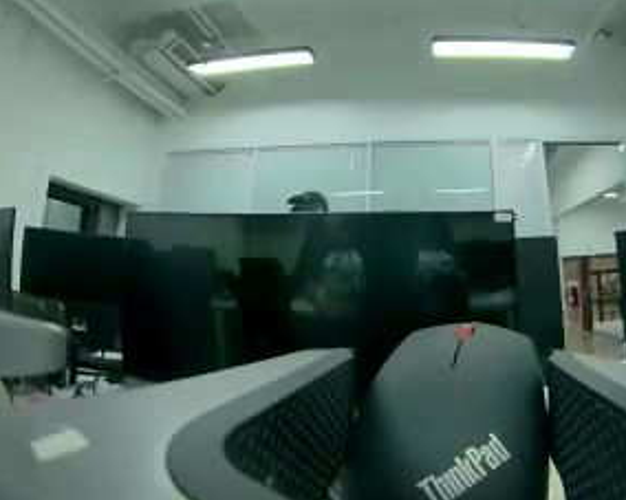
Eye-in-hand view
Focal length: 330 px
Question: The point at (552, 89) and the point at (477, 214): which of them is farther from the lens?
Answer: point at (552, 89)

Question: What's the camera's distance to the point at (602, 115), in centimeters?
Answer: 215

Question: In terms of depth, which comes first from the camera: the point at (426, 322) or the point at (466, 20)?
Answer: point at (426, 322)

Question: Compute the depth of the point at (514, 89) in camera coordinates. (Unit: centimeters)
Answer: 250

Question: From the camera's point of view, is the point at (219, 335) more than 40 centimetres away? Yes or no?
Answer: Yes

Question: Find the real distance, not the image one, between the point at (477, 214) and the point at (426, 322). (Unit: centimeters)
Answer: 15

